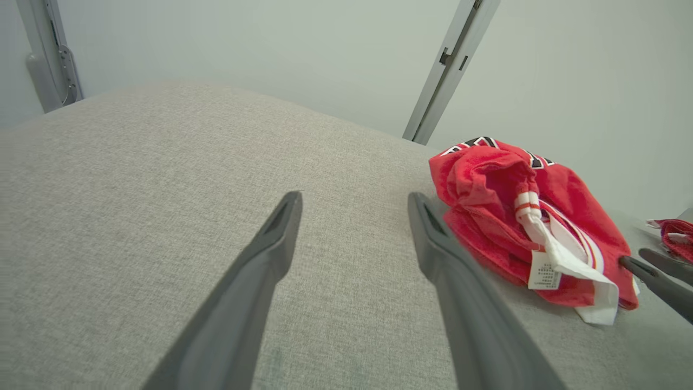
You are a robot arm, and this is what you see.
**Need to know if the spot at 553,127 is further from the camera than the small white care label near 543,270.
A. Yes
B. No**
A

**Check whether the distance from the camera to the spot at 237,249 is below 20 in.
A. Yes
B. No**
A

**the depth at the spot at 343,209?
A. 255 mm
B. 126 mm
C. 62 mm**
A

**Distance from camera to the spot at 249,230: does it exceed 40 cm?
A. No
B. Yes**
A

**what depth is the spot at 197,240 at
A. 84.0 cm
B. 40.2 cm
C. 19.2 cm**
C

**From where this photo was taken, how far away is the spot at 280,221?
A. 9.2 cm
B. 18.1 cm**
A

